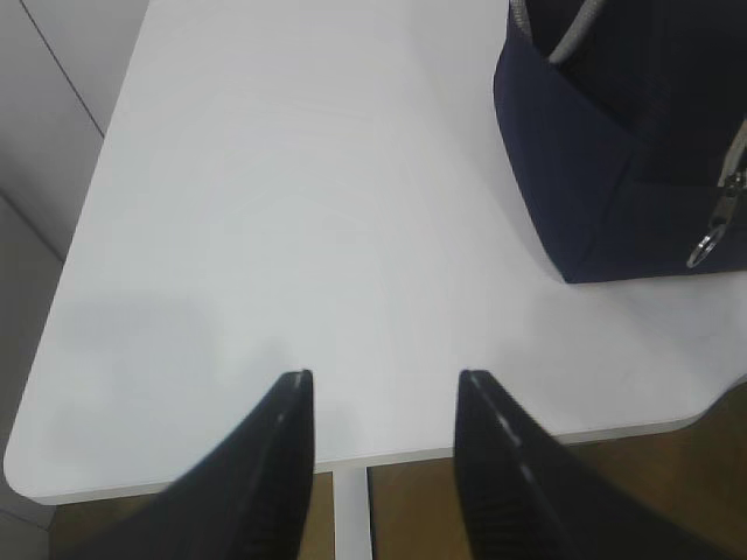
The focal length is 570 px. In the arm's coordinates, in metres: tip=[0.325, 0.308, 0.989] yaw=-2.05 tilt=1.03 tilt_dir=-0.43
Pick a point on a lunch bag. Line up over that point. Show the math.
Lunch bag: at (619, 151)
Going straight down, the gripper lands: below the image
Error right in the image ≈ 0.106 m
Error up in the image ≈ 0.167 m
Image right, in the arm's axes = (cos(yaw), sin(yaw)) = (cos(-2.05), sin(-2.05)) = (-0.461, -0.887)
Image up, in the arm's axes = (-sin(yaw), cos(yaw)) = (0.887, -0.461)
Move = error right * image right + error up * image up = 0.106 * (-0.461, -0.887) + 0.167 * (0.887, -0.461) = (0.099, -0.171) m
Target = tip + move = (0.325, 0.308) + (0.099, -0.171) = (0.424, 0.137) m
Length of the move = sqrt(0.099^2 + (-0.171)^2) = 0.198 m
Lined up before the move (within 0.02 m)? 0.198 >= 0.02, so no
